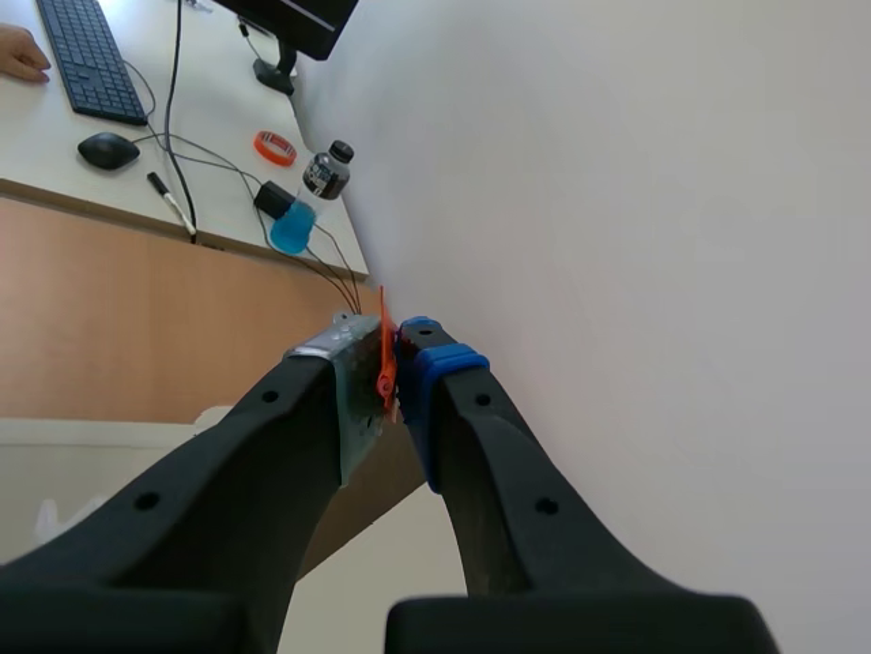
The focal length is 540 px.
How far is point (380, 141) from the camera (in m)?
1.14
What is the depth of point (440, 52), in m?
1.02
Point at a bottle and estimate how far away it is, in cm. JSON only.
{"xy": [328, 173], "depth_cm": 86.9}
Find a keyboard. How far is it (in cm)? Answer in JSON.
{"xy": [101, 91], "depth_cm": 90.5}
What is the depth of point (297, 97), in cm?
148.6
